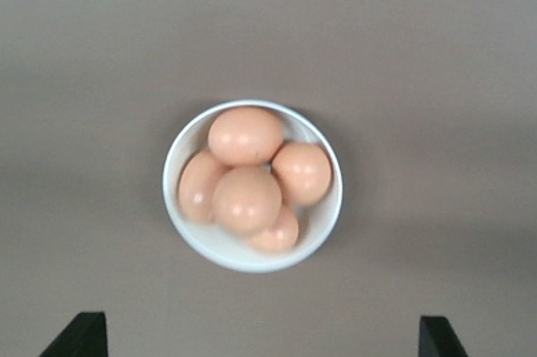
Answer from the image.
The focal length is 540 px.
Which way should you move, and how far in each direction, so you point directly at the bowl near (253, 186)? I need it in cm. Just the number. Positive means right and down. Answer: -1.9, -0.6
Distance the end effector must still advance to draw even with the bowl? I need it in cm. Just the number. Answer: 17.3
